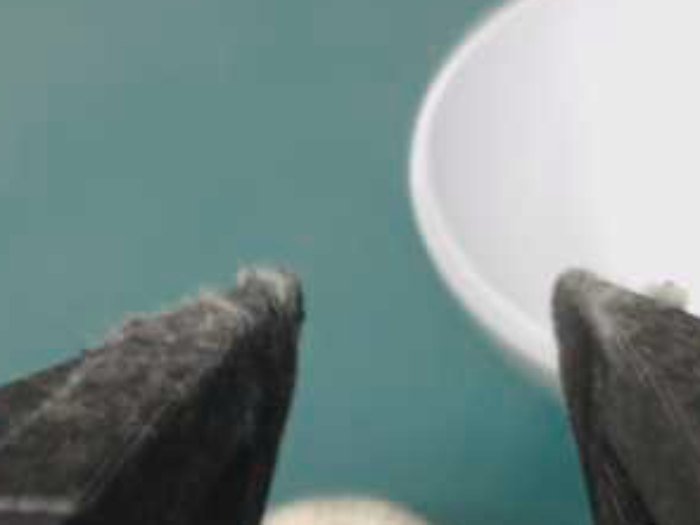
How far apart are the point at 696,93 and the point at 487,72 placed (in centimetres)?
5.9

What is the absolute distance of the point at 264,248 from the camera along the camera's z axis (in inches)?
15.81

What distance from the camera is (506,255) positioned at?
34.3cm

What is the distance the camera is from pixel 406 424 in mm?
351

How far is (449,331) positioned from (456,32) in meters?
0.124

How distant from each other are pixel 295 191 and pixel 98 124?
7.0cm

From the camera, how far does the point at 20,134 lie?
0.452 m

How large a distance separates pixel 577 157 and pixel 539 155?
1.2 centimetres

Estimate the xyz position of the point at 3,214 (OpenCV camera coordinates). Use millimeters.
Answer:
(-94, -13, 426)

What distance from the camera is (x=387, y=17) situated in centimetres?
47.1

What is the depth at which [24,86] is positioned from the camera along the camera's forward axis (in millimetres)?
470

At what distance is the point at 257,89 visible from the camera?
0.453 meters

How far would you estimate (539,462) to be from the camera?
0.338m

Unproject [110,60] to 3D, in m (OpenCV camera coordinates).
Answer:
(-0.072, -0.061, 0.473)

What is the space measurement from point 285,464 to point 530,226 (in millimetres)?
78

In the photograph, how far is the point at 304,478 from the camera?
1.128 feet

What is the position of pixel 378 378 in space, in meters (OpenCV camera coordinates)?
(0.007, 0.027, 0.362)
